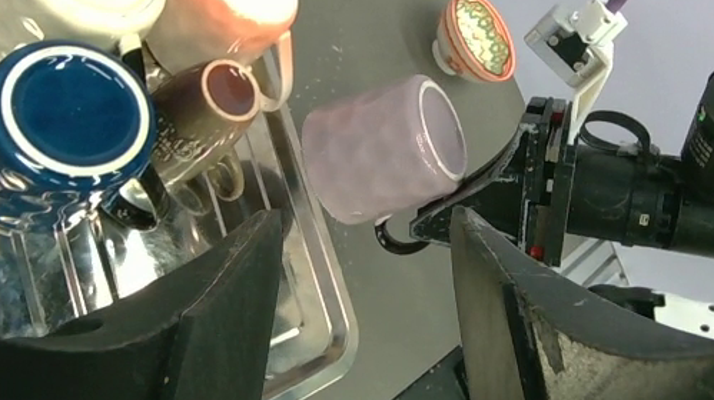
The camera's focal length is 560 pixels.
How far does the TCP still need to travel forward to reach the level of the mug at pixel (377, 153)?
14.1 cm

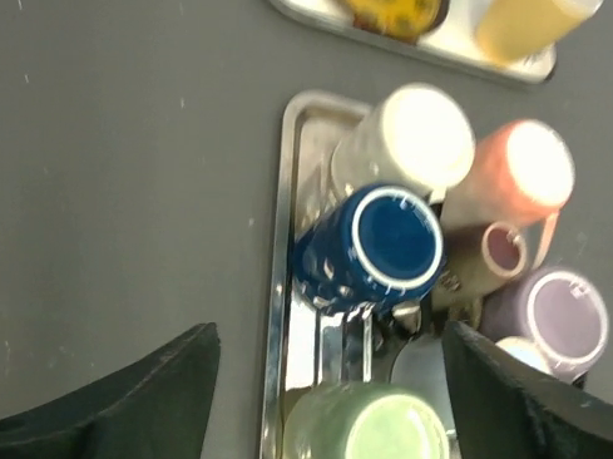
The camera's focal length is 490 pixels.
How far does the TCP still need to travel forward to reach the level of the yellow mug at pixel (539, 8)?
39.4 cm

